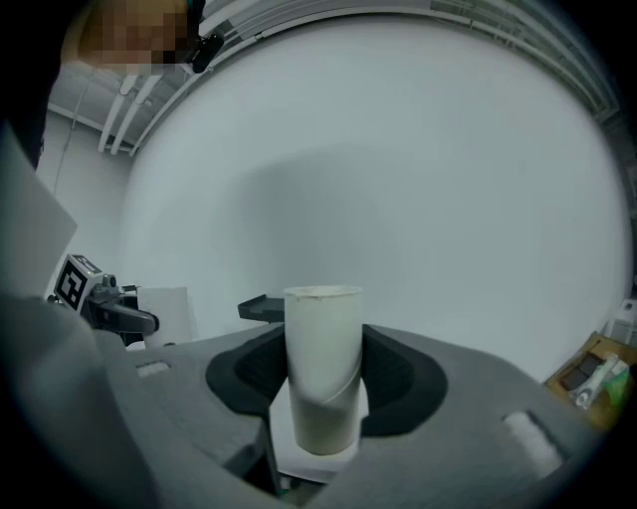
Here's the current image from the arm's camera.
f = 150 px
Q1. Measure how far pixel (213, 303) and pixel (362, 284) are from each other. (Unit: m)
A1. About 0.385 meters.

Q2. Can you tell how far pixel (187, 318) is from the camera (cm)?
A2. About 38.1 centimeters.

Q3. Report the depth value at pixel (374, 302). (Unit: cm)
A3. About 24.9 centimeters.

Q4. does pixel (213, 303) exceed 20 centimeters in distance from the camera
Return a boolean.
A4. True

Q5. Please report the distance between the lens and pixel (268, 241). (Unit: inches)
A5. About 12.0 inches.

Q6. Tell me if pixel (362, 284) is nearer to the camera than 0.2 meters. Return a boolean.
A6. False

